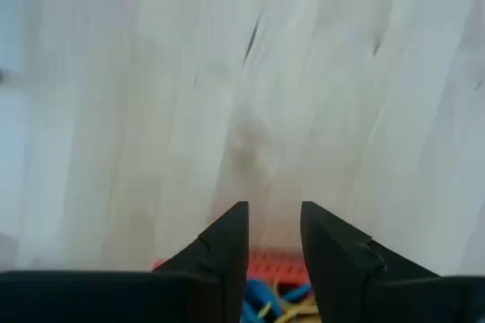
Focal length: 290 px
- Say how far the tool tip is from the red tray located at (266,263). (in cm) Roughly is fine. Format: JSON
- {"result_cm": 13}
